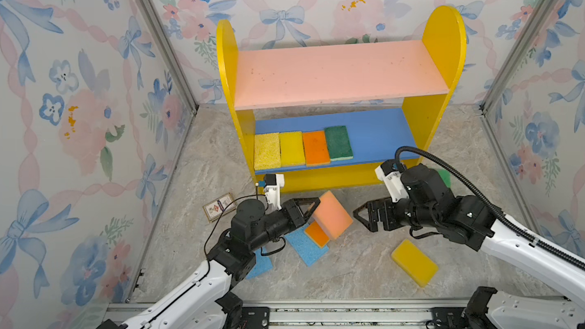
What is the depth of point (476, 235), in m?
0.505
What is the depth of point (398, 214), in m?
0.641
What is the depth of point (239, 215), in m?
0.609
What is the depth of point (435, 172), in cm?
55.9
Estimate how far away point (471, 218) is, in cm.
51.7
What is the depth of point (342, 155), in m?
0.887
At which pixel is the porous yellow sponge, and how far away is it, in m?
(267, 146), 0.908 m
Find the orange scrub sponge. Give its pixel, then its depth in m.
(316, 147), 0.908 m
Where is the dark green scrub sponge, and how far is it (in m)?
(339, 149), 0.898 m
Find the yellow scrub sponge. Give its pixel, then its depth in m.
(291, 147), 0.901 m
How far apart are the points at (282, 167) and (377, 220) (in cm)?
34.2
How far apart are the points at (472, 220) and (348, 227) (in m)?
0.318
